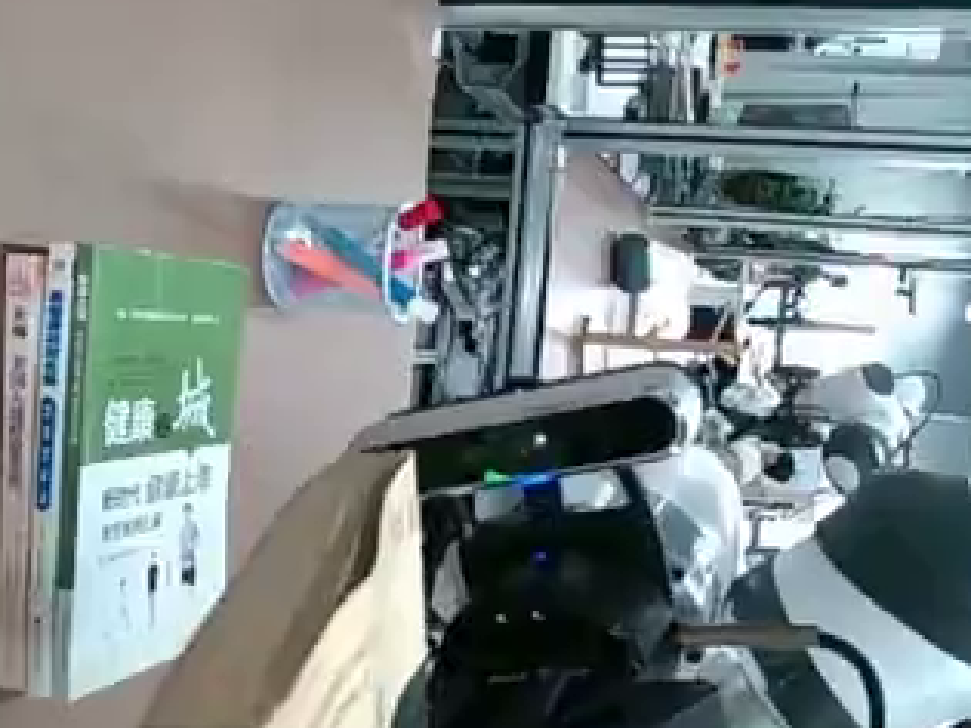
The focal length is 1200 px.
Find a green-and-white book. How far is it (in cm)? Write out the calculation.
Pixel: (155, 319)
Edges: (132, 675), (162, 253)
Apparent span = √((162 − 132)² + (675 − 253)²) = 423 px
Physical span ≈ 23.6 cm
Depth = focal length × physical span / apparent span = 1200 × 23.6 / 423 = 67.0 cm
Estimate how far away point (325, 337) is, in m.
1.02
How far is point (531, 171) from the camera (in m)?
1.81
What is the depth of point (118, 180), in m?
0.69
